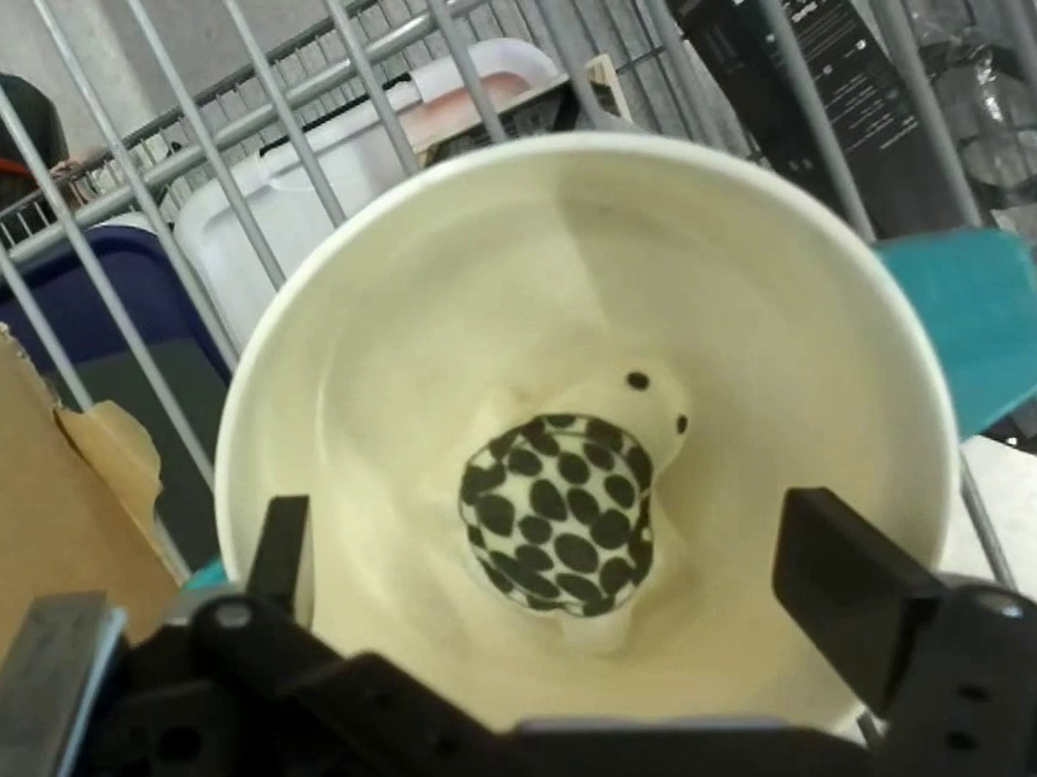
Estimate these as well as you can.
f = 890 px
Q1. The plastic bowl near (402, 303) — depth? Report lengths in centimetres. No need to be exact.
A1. I'd say 18 centimetres.

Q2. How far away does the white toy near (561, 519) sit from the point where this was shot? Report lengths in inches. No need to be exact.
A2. Around 8 inches.

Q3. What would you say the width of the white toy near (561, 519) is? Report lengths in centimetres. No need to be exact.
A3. About 5 centimetres.

